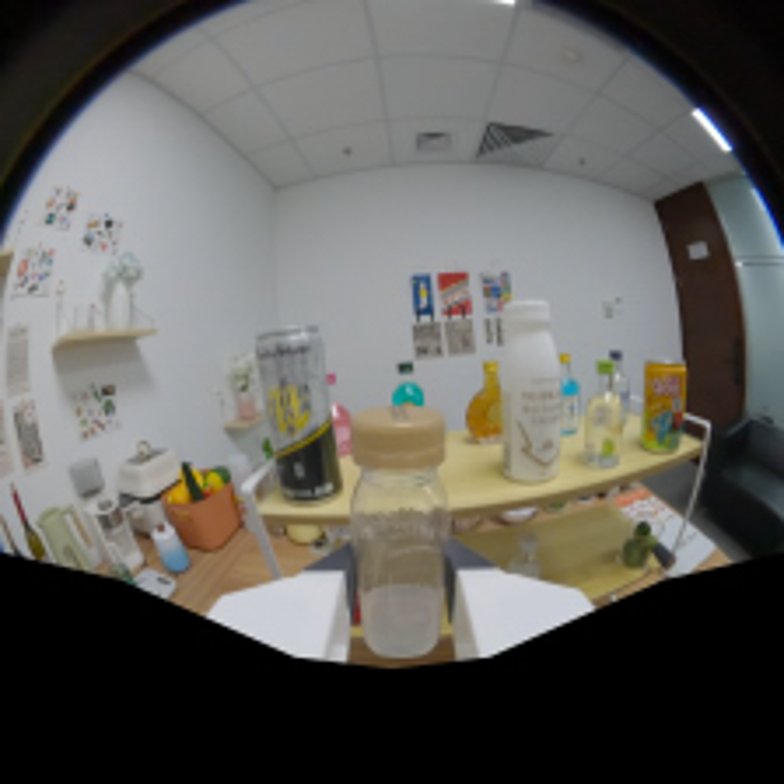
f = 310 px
width across the tall black-and-silver can: 50 mm
farthest of the white plastic bottle @ [530, 393] and the orange bottle @ [484, 400]: the orange bottle
front-most of the curved pale wooden shelf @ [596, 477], the tan cork-coloured lid: the tan cork-coloured lid
